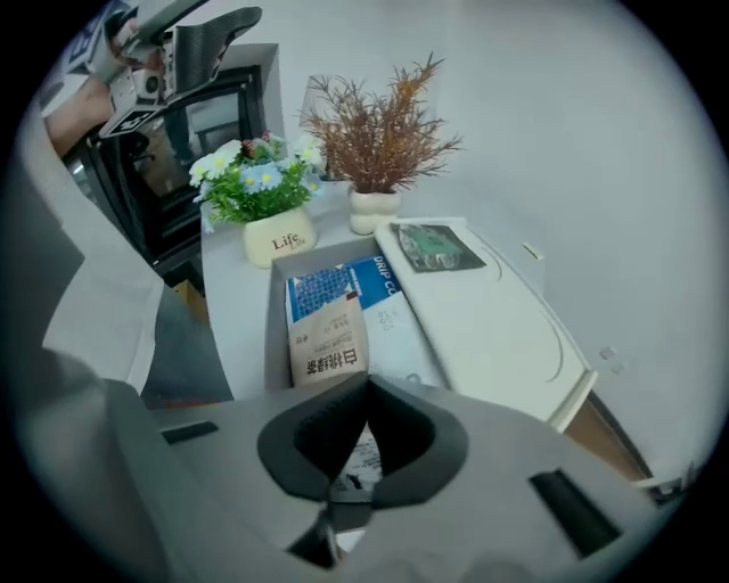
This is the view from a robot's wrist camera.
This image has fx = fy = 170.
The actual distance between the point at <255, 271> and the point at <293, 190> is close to 14 cm.
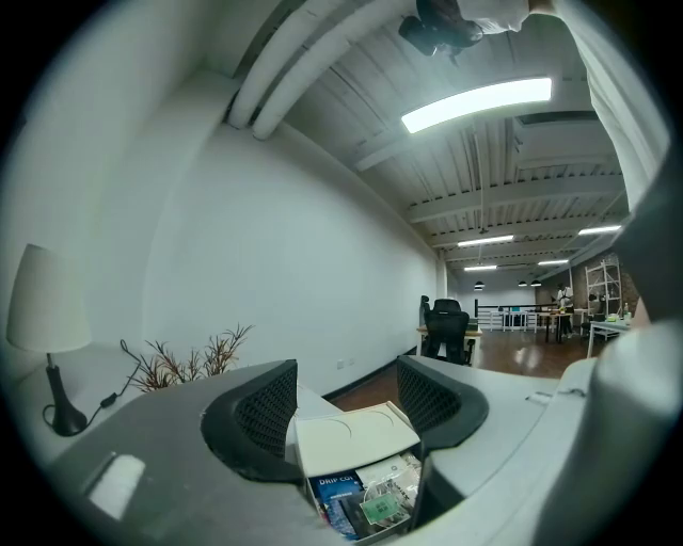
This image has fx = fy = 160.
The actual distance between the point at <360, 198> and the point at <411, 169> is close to 86 cm.
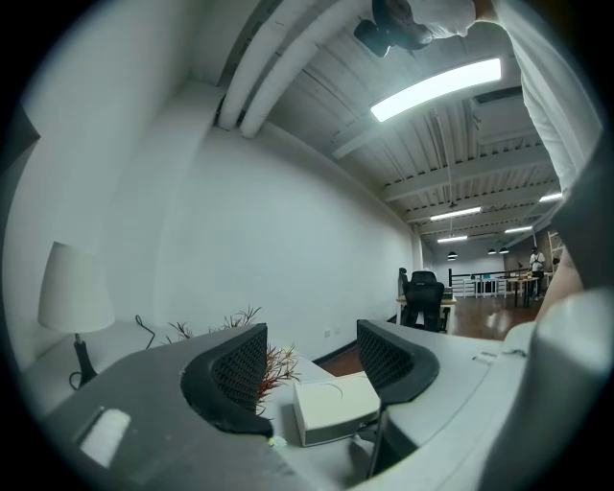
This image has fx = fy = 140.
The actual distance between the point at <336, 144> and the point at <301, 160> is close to 54 cm.
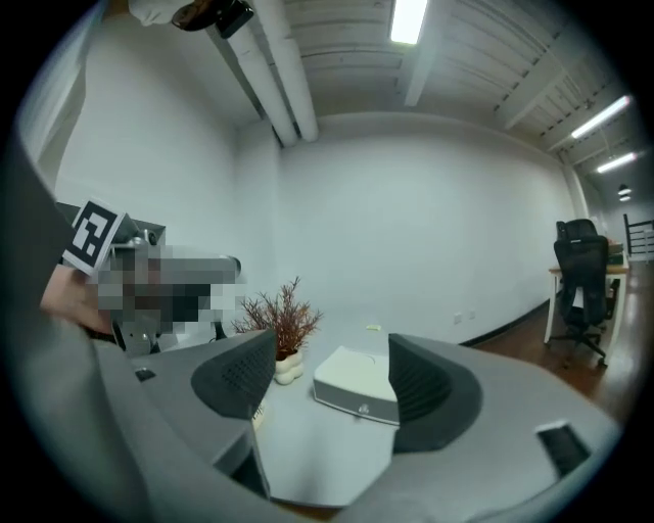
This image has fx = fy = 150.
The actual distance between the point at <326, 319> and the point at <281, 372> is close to 57 cm.
